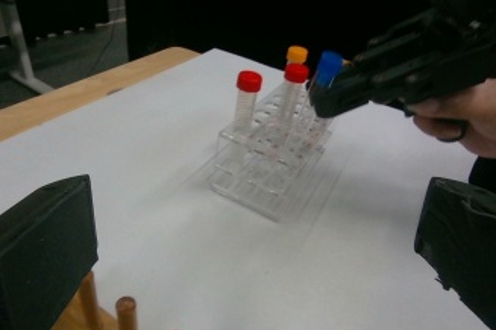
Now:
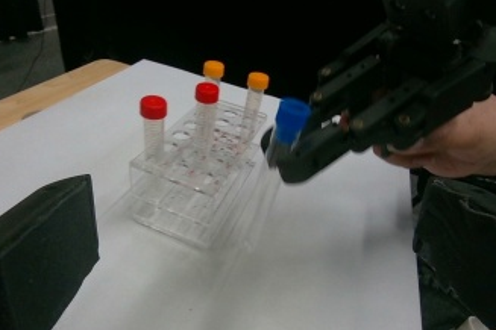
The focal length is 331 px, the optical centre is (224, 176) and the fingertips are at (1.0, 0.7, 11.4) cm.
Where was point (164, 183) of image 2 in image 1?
[246, 155]
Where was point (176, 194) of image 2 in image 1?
[257, 165]
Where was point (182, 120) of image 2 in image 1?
[264, 100]
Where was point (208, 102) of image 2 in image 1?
[296, 81]
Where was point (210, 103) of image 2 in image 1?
[297, 83]
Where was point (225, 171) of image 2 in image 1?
[306, 148]
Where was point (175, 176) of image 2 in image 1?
[260, 147]
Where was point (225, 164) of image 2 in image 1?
[305, 142]
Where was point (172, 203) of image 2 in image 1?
[251, 174]
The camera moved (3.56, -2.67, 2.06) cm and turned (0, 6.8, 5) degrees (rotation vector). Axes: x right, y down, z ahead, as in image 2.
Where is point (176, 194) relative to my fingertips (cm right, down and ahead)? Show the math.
Same point in image 1: (257, 165)
Lens distortion: small
Without the rotation = (257, 165) rotated by (0, -6.8, -5) degrees = (217, 164)
Shift in x = 217 - 176 = 41 px
Pixels from centre = 217 - 224 = -7 px
Depth = (focal length * move right - pixels from centre * move ahead) / shift = (331 * 3.56 - (-7) * 2.06) / 41 = (1178.36 - (-14.42)) / 41 = 1192.78 / 41 = 29.1 cm
Right of the camera = (x - centre x) * depth / focal length = (176 - 224) * 29.1 / 331 = -4.2 cm
Down from the camera = (y - centre y) * depth / focal length = (194 - 176) * 29.1 / 331 = 1.6 cm
Offset = (right, down, depth) - fingertips = (-4.2, 1.6, 29.1) - (1.0, 0.7, 11.4) = (-5.2, 0.9, 17.7) cm
If I closed now, would that point be between the fingertips? no
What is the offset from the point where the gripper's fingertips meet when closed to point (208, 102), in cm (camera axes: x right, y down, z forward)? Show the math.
Same point in image 1: (296, 81)
Lens distortion: small
Without the rotation = (296, 81) rotated by (0, -6.8, -5) degrees = (247, 78)
Shift in x = 247 - 208 = 39 px
Pixels from centre = 247 - 224 = 23 px
Depth = (focal length * move right - pixels from centre * move ahead) / shift = (331 * 3.56 - 23 * 2.06) / 39 = (1178.36 - 47.38) / 39 = 1130.98 / 39 = 29.0 cm
Right of the camera = (x - centre x) * depth / focal length = (208 - 224) * 29.0 / 331 = -1.4 cm
Down from the camera = (y - centre y) * depth / focal length = (102 - 176) * 29.0 / 331 = -6.5 cm
Offset = (right, down, depth) - fingertips = (-1.4, -6.5, 29.0) - (1.0, 0.7, 11.4) = (-2.4, -7.2, 17.6) cm
If I closed now, would that point be between the fingertips? no
